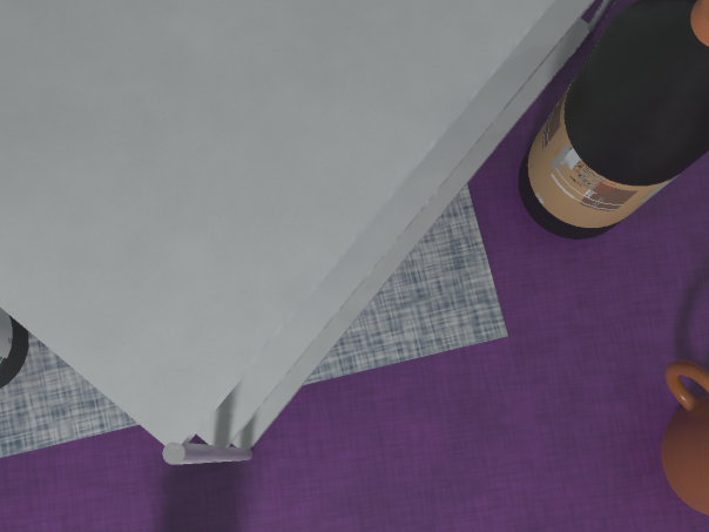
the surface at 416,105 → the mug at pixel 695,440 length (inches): 14.7
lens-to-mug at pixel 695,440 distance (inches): 26.7
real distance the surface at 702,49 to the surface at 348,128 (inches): 7.5
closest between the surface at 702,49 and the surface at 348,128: surface at 348,128
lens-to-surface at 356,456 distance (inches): 29.1
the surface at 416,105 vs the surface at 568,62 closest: surface at 416,105
